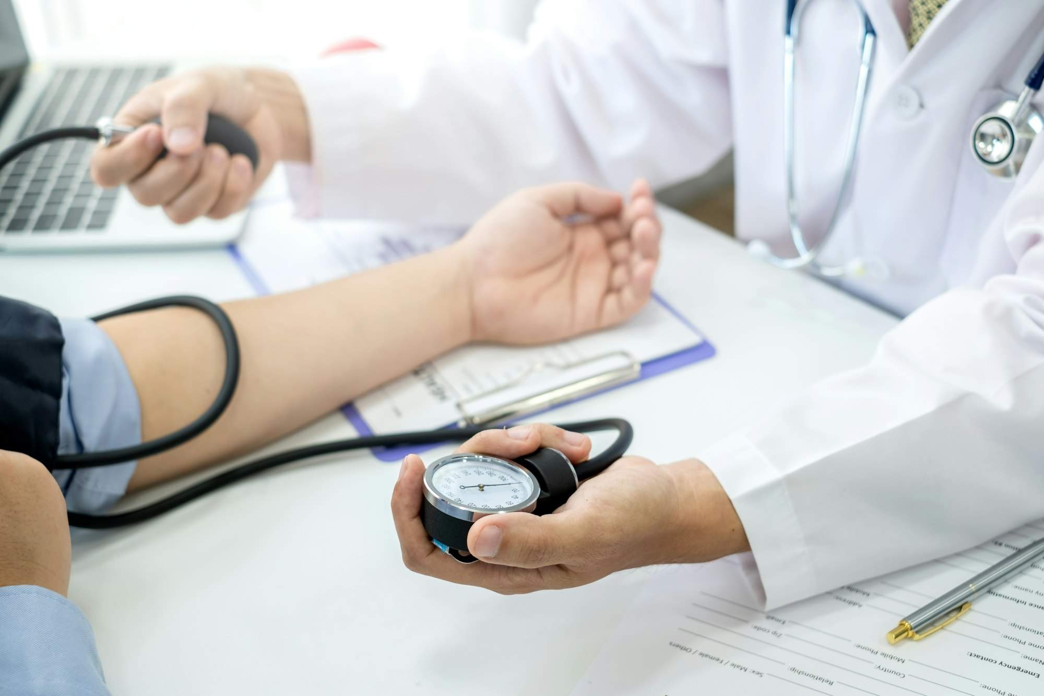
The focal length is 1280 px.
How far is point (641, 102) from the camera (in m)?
0.907
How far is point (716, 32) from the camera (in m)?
0.869
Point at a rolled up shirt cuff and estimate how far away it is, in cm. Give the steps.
Location: (95, 415)
Edge pixels: (91, 321), (99, 511)
Apparent size = sqrt((99 - 91)^2 + (511 - 321)^2) = 190 px
True size ≈ 10.0 cm
Depth = focal length * true size / apparent size = 1280 * 10.0 / 190 = 67.4 cm
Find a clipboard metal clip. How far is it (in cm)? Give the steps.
Location: (548, 394)
Edge pixels: (460, 415), (640, 363)
Apparent size = sqrt((640 - 460)^2 + (415 - 363)^2) = 187 px
True size ≈ 11.0 cm
Depth = focal length * true size / apparent size = 1280 * 11.0 / 187 = 75.3 cm
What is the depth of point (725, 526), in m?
0.644
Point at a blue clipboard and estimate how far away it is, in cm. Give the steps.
Location: (407, 449)
Edge pixels: (248, 282), (712, 353)
Apparent size = sqrt((712 - 248)^2 + (353 - 282)^2) = 469 px
True size ≈ 28.7 cm
Depth = focal length * true size / apparent size = 1280 * 28.7 / 469 = 78.3 cm
